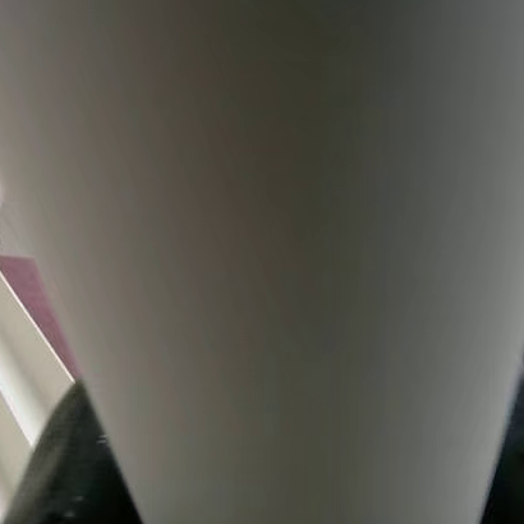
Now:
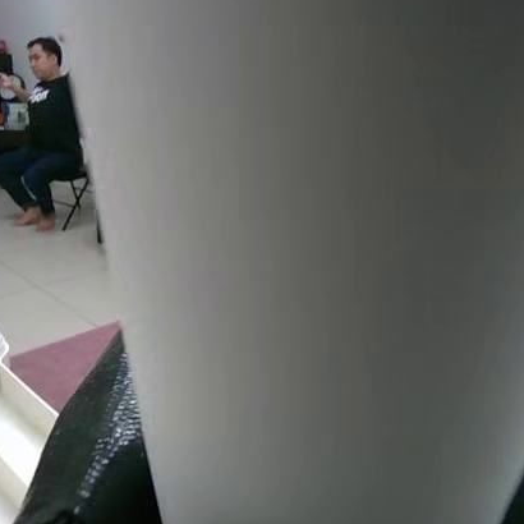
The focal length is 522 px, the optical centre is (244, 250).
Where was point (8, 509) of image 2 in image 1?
out of view
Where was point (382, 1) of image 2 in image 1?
out of view
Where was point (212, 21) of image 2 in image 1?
out of view
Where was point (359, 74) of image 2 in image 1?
out of view
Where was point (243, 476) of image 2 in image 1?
out of view
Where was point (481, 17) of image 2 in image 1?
out of view
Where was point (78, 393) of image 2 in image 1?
on the gripper
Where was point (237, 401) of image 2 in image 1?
out of view
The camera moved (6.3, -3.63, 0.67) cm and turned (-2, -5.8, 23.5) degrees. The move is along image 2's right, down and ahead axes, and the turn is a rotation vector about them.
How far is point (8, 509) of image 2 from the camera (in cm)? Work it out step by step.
Same point in image 1: out of view, so can't triangulate
Depth by eye ≈ 36.9 cm
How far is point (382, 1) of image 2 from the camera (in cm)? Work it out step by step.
Same point in image 1: out of view, so can't triangulate
Depth by eye ≈ 3.3 cm
